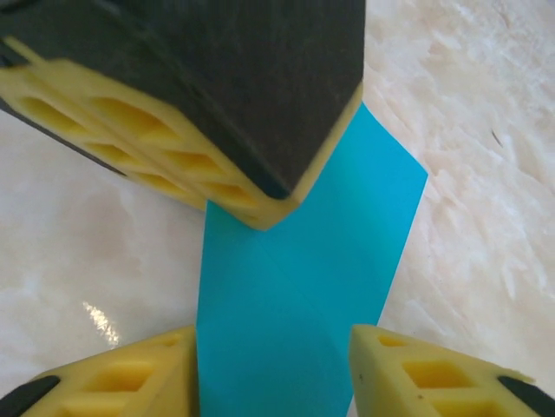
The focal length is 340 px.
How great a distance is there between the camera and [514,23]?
0.30m

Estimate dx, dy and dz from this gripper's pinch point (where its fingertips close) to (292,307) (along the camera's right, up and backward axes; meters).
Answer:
(0.004, 0.005, -0.014)

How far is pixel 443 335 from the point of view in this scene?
140mm

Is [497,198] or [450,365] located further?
[497,198]

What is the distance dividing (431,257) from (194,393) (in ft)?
0.39

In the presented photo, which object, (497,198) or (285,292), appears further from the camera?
(497,198)

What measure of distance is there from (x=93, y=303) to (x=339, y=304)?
3.11 inches

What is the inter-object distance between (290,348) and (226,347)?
0.069 ft

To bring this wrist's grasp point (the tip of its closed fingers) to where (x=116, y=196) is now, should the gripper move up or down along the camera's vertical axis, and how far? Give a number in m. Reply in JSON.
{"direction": "up", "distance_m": 0.040}

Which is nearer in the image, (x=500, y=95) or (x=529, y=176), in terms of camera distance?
(x=529, y=176)

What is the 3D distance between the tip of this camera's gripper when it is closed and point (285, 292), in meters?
0.02

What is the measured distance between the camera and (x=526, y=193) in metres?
0.20

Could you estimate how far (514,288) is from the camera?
168mm

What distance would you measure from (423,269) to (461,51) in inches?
7.18

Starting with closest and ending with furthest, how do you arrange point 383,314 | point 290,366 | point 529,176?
point 290,366 → point 383,314 → point 529,176

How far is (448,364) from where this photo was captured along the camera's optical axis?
0.225ft

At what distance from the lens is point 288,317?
0.348 feet

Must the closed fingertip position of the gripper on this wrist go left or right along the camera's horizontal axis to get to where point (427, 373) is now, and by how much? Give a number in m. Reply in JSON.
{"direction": "right", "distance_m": 0.031}

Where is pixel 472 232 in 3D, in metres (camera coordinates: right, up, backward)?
(0.099, -0.010, -0.172)

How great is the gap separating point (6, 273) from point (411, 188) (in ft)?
0.52

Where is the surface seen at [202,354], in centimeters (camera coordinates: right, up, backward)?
(-1.9, -3.7, -8.8)

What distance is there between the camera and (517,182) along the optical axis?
205 mm

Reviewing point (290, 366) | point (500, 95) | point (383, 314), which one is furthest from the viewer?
point (500, 95)

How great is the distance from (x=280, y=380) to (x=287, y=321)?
0.02 metres

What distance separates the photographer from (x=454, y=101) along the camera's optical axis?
8.43 inches

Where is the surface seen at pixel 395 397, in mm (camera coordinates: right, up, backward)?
(21, -33, -59)

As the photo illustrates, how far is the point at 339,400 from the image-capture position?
10.8 cm
